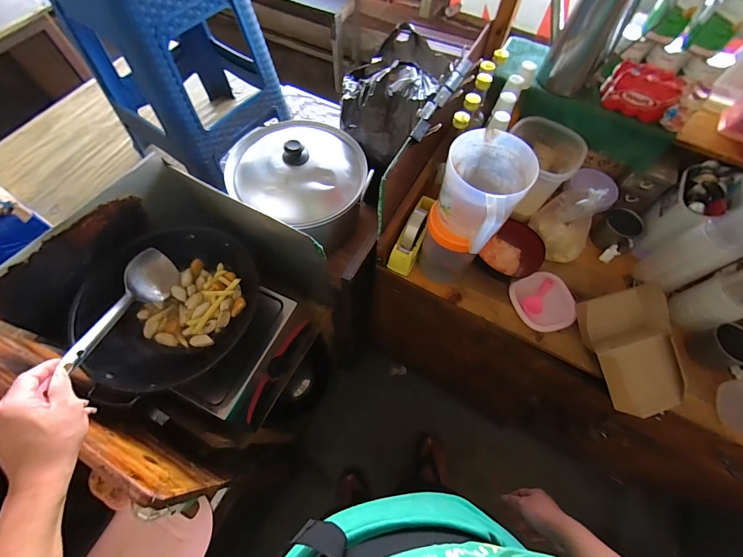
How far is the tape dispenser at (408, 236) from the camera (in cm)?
77.1
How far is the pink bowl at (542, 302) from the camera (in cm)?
76.0
